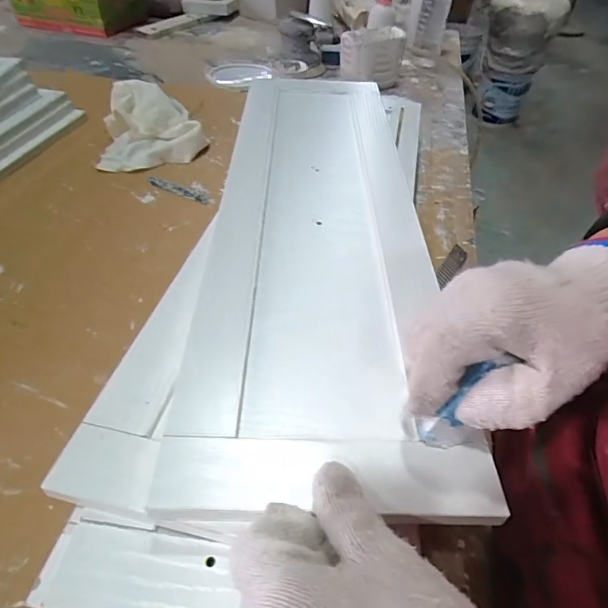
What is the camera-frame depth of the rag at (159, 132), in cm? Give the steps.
Edge pixels: (105, 126), (201, 126)
True size across the line of sight ≈ 13.7 cm
Size in the image = 201 − 105 = 96 px
Focal length ≈ 450 px
Distance from the camera = focal length × true size / size in the image = 450 × 13.7 / 96 = 64.2 cm
